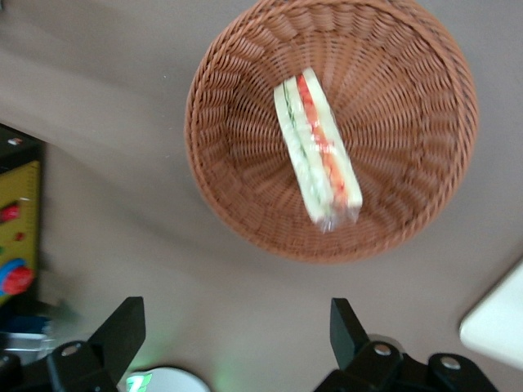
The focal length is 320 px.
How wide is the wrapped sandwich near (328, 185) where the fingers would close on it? 49 mm.
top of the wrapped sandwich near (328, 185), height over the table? 128 mm.
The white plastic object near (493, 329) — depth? 458 mm.
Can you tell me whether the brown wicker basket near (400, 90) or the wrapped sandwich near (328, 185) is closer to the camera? The wrapped sandwich.
